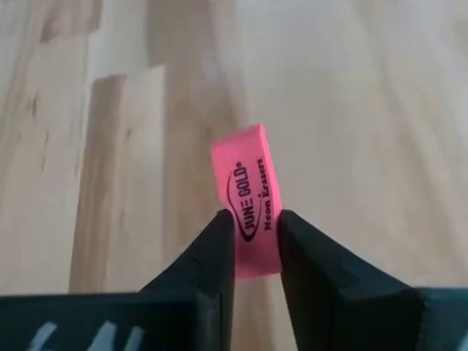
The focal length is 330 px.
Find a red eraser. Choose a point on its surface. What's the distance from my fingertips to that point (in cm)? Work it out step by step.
Where the fingertips would meet: pixel (261, 224), depth: about 10.9 cm
Red eraser: pixel (246, 174), depth: about 10.7 cm
Ahead = object depth - fingertip depth = 10.7 - 10.9 = -0.2 cm
Right of the fingertips: about -0.5 cm
Down from the fingertips: about -1.6 cm
Straight-line distance = sqrt(ahead^2 + right^2 + down^2) = sqrt((-0.2)^2 + (-0.5)^2 + (-1.6)^2) = 1.7 cm
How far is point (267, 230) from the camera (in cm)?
10.1
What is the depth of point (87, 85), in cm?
19.2
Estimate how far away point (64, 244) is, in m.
0.154
